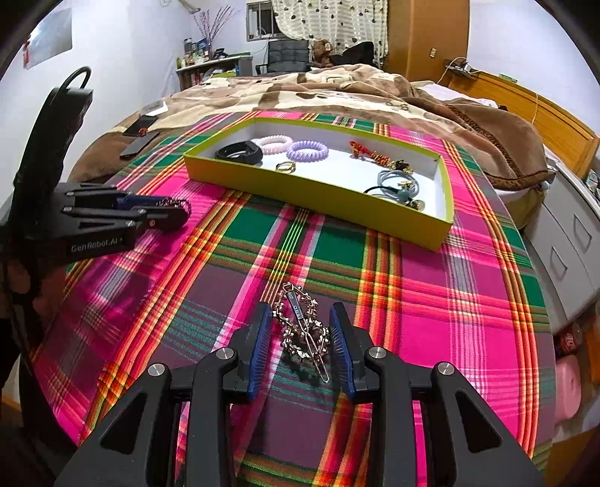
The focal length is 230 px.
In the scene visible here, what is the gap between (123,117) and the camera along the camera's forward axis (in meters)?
1.210

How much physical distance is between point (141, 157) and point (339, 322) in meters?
0.421

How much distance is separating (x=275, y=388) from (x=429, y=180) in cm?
27.9

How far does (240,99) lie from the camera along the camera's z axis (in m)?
0.713

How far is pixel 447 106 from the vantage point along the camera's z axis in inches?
27.51

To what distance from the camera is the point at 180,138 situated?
356mm

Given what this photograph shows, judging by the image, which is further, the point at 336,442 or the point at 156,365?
the point at 336,442

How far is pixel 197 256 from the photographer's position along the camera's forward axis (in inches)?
6.68

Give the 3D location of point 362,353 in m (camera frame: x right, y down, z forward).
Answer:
(0.024, 0.039, 0.080)

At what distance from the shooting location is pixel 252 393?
0.219 ft

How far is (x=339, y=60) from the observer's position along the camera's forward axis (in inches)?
67.15

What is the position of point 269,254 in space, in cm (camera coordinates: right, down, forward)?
(-2.1, 0.3, 17.2)

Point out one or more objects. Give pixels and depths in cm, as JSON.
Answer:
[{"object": "gold hair clip", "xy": [304, 326], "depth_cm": 11.9}]

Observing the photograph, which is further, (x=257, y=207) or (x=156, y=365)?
(x=257, y=207)

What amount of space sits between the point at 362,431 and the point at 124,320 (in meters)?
0.171

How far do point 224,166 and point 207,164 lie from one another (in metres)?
0.024

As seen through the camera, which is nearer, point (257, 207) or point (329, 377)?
point (329, 377)

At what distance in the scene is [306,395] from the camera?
10.6 cm
